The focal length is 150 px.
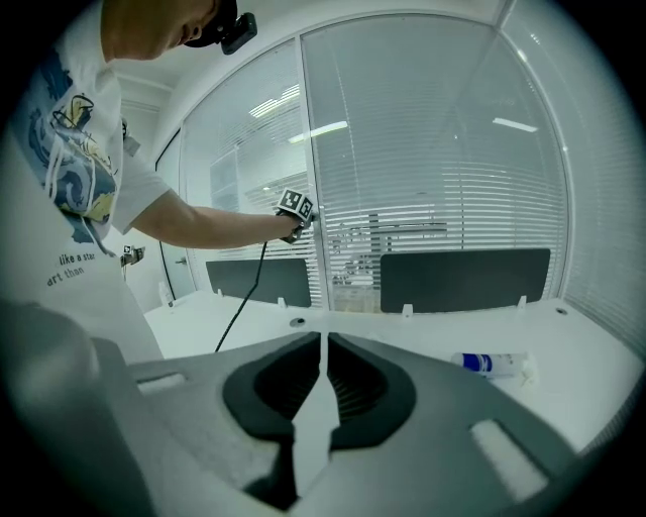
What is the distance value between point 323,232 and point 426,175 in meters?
0.450

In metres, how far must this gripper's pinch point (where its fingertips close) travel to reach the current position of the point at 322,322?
0.512

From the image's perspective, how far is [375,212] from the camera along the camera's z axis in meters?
0.539

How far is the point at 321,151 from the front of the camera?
1.840ft

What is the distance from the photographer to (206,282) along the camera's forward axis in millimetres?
998

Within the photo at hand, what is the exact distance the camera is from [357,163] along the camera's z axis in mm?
524

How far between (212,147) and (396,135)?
1.102 m

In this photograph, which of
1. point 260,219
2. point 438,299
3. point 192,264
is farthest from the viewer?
point 192,264

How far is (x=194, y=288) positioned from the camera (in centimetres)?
108.1

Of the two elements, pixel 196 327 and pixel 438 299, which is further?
pixel 196 327

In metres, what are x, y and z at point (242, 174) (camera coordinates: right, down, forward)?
(-0.437, -0.443, 0.708)

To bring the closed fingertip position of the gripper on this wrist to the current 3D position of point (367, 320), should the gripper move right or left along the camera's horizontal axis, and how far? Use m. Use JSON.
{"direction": "right", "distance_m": 0.175}

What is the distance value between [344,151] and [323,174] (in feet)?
0.404

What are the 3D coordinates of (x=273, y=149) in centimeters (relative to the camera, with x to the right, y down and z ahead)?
(-24.4, -51.2, 62.7)

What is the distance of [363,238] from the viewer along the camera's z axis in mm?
570

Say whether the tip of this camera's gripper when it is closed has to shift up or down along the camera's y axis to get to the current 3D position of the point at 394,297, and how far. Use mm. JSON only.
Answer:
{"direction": "down", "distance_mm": 101}

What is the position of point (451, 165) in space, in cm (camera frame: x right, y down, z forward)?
(46.0, -32.8, 40.3)

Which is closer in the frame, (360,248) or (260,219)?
(260,219)

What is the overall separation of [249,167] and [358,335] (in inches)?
36.09

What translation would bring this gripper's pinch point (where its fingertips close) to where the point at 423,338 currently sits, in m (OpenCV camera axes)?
(0.320, 0.207, 0.288)

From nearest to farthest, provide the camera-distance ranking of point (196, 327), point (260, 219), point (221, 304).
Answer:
point (260, 219)
point (196, 327)
point (221, 304)

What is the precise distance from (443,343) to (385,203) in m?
0.506

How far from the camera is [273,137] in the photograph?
24.19 inches

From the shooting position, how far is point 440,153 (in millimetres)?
409

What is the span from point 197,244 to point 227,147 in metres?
0.862

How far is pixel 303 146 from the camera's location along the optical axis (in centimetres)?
57.9

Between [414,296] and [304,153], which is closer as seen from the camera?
[414,296]
